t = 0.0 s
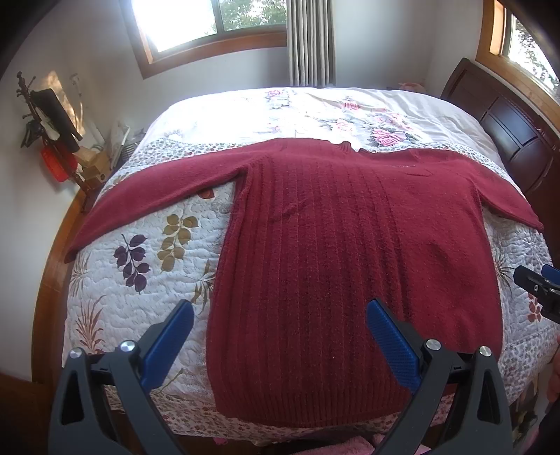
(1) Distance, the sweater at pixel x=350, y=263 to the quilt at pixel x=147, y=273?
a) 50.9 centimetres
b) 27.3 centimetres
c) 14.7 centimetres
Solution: b
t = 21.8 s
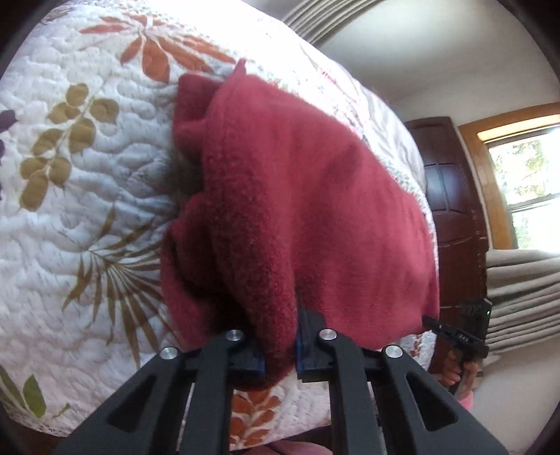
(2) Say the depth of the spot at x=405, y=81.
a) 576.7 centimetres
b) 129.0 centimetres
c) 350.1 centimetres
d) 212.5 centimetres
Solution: b
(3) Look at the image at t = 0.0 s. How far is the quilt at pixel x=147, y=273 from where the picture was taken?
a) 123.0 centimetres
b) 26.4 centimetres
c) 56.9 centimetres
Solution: b
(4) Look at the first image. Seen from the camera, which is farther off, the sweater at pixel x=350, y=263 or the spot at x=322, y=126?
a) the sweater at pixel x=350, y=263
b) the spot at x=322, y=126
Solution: b
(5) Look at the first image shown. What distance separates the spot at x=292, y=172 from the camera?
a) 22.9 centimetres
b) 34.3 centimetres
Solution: b
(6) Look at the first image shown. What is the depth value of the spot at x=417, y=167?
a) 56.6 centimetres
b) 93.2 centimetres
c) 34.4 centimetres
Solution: c
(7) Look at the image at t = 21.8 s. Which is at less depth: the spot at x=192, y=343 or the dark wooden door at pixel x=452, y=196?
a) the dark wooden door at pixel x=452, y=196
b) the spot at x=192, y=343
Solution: b
